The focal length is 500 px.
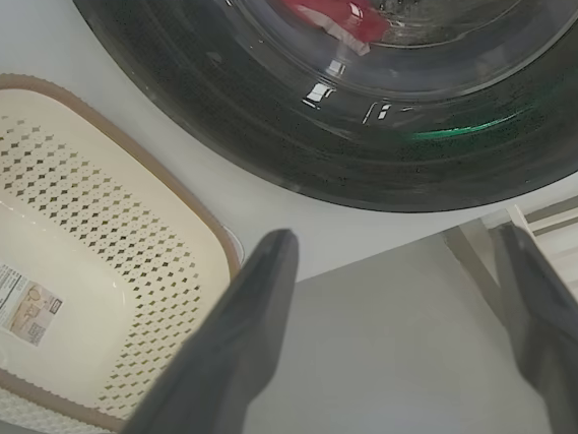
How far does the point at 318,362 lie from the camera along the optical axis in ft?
2.789

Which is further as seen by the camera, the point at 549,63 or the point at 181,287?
the point at 181,287

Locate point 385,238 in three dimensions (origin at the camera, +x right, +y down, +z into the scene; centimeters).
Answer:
(10.4, 2.4, 53.1)

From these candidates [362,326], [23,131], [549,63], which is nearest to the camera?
[549,63]

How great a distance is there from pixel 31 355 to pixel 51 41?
277mm

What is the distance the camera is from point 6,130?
0.487 m

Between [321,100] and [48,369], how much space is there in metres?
0.344

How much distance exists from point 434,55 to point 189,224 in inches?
11.80

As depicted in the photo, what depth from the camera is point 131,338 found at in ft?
1.768

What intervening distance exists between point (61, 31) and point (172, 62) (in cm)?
11.8

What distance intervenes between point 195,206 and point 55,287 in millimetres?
151

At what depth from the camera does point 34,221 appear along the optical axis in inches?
21.52

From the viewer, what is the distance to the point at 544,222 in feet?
4.622

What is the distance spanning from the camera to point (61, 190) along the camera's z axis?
0.537m

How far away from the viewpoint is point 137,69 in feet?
1.346

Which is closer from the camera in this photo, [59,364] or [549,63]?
[549,63]

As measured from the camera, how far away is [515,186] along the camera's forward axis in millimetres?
382

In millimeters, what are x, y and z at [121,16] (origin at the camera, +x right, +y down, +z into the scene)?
(-124, -150, 384)

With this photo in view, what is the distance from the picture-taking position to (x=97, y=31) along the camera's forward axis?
0.395m

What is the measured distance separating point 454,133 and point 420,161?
3.8 cm

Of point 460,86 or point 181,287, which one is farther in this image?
point 181,287

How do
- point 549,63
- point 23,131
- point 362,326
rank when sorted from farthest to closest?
point 362,326
point 23,131
point 549,63

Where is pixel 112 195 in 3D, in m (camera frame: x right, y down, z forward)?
(-0.171, -0.023, 0.536)
